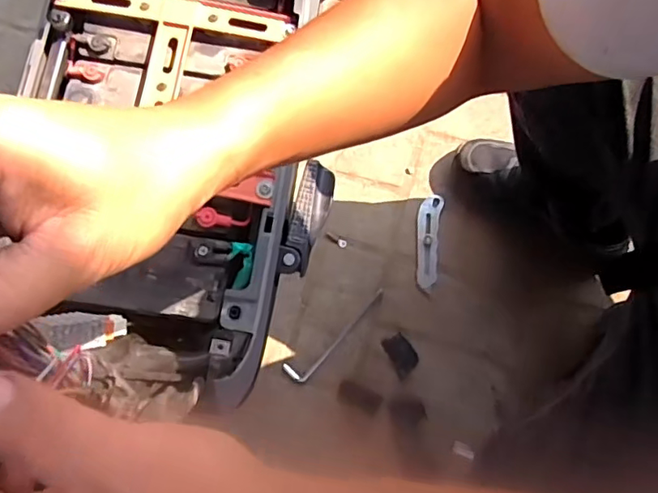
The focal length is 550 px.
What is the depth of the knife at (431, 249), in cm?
79.0
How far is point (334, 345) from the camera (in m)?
0.76
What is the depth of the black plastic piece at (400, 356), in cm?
74.6
